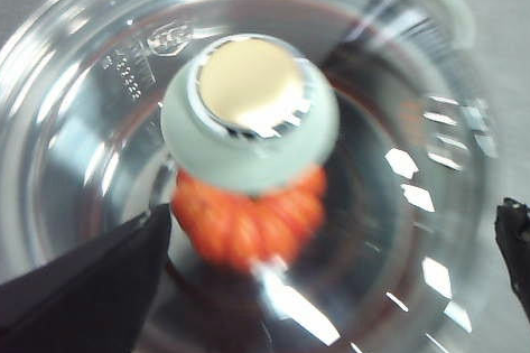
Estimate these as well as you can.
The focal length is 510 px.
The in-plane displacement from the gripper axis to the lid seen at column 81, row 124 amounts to 12.9 cm to the left and 2.4 cm down.
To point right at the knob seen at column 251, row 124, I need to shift 3.1 cm to the left and 0.3 cm up.
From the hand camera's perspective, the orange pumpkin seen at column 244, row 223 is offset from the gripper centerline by 7.3 cm down.
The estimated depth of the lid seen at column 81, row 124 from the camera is 25.9 cm.
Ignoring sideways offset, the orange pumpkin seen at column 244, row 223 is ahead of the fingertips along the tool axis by 11.2 cm.
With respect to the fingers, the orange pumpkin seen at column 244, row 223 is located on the left.
